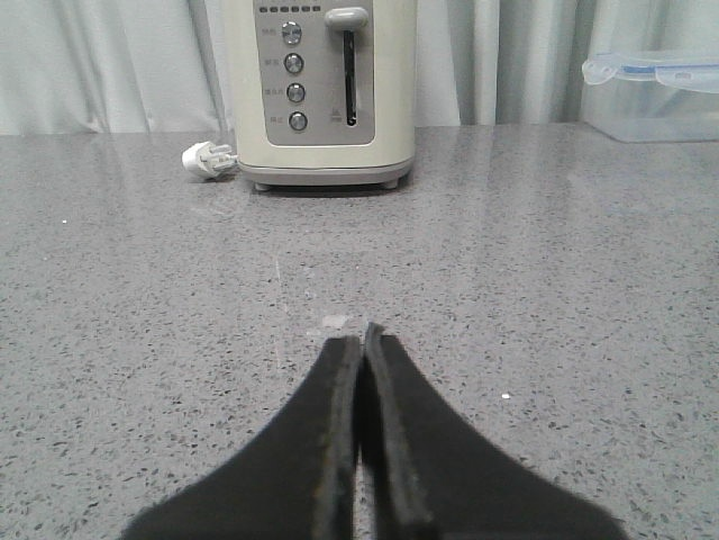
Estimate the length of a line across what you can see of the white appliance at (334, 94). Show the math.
Physical size ≈ 13.8 cm
Edges: (233, 94), (413, 94)
Size in pixels = 413 - 233 = 180 px
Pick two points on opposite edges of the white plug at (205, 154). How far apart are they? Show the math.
Physical size ≈ 3.1 cm
Edges: (199, 143), (218, 174)
Size in pixels = √((218 - 199)² + (174 - 143)²) = 36 px
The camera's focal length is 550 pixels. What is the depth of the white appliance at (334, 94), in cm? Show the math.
Distance from the camera = focal length · physical size / size in pixels = 550 · 13.8 / 180 = 42.2 cm
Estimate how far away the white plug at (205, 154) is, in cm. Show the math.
Distance from the camera = focal length · physical size / size in pixels = 550 · 3.1 / 36 = 47.4 cm
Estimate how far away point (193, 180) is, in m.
0.499
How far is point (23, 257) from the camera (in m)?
0.361
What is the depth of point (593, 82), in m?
0.594
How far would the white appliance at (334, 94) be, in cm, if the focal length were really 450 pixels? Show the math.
Distance from the camera = focal length · physical size / size in pixels = 450 · 13.8 / 180 = 34.5 cm
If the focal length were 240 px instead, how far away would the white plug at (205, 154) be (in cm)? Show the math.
Distance from the camera = focal length · physical size / size in pixels = 240 · 3.1 / 36 = 20.7 cm
